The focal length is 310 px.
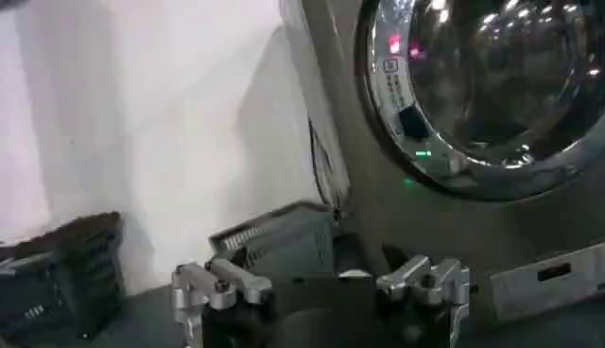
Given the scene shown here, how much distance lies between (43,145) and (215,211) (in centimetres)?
75.9

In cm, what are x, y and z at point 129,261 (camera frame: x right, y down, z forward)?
(-77.0, 37.0, 137.7)

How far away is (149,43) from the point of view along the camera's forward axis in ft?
4.248

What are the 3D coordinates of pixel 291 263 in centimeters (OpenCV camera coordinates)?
(-3.7, 26.7, 97.7)

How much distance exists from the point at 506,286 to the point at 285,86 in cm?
107.3

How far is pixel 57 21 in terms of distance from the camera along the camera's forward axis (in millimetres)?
1256

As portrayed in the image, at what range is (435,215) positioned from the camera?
636 mm

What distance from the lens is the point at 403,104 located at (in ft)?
1.806

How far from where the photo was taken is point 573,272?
659 mm

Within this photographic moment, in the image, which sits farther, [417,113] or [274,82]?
[274,82]

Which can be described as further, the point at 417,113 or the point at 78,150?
the point at 78,150

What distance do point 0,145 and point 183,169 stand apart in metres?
0.750

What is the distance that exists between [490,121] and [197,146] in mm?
1109

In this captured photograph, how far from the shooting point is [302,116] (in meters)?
1.377

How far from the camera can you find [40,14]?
4.102 ft

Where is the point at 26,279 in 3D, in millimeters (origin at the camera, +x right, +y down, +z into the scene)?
(-932, 342, 1046)

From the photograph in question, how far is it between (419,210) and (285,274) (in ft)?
1.670

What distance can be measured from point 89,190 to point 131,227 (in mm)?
236

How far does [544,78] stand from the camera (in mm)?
605

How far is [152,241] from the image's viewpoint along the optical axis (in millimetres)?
1373
